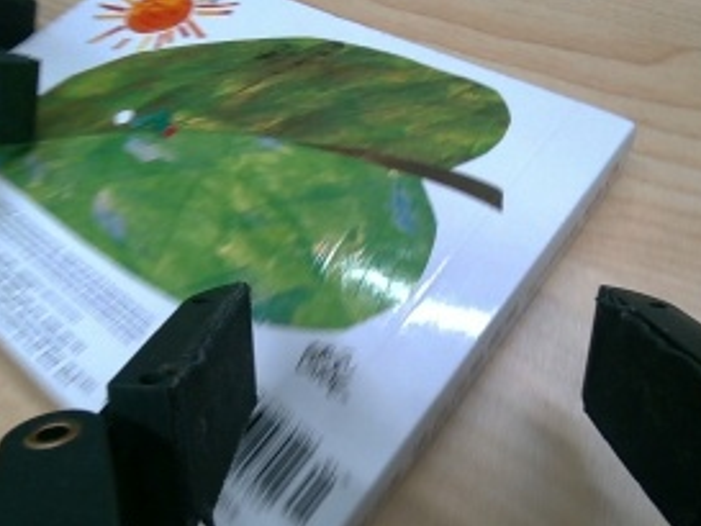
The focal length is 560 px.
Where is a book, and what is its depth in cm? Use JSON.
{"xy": [273, 150], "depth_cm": 13.9}
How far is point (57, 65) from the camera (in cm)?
17.7
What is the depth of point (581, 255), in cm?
13.5
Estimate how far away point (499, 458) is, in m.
0.12
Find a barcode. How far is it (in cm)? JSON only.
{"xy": [281, 478], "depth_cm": 9.1}
